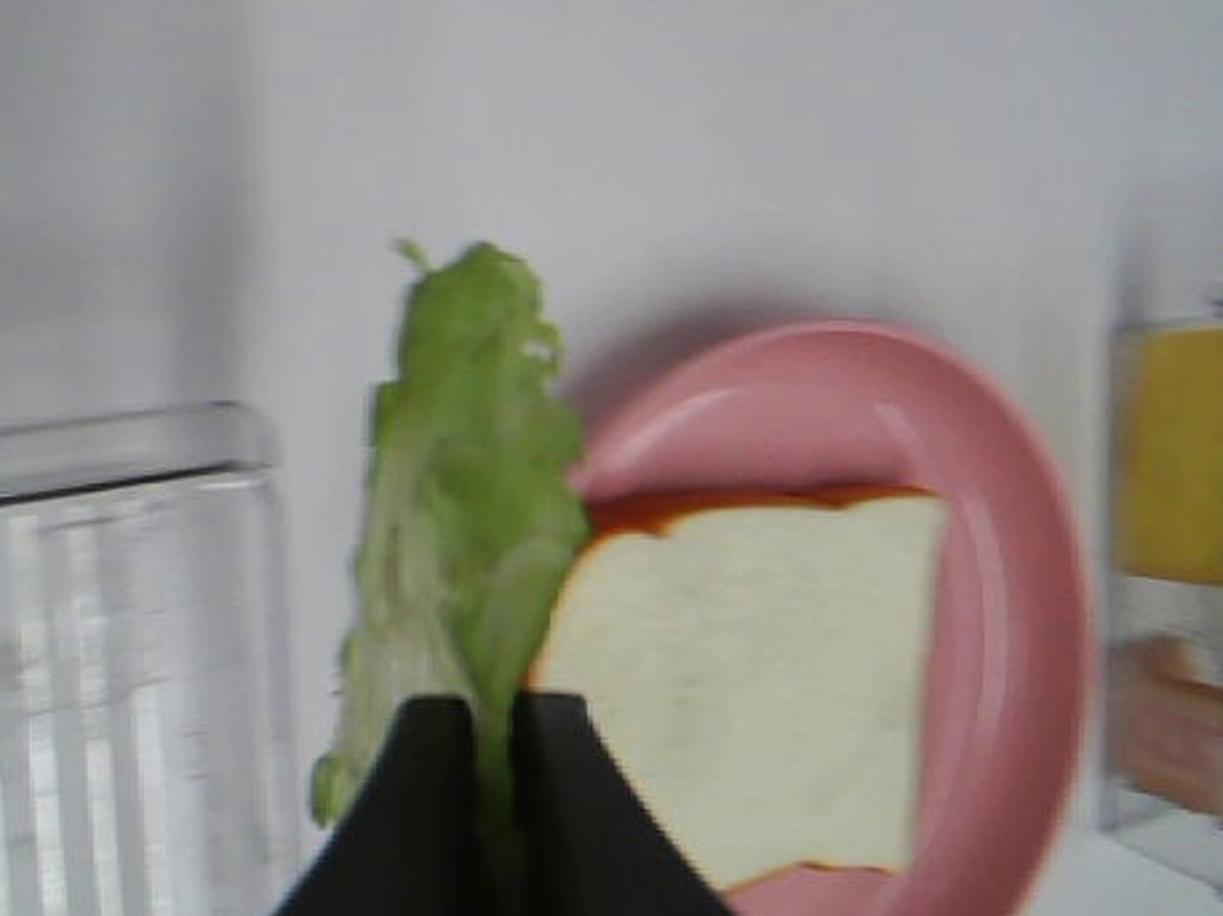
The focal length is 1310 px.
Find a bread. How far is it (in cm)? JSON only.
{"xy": [738, 636], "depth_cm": 33.1}
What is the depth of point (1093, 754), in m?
0.451
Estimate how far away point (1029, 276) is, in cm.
41.9
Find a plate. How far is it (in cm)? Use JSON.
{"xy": [821, 401], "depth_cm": 36.8}
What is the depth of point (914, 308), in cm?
39.6
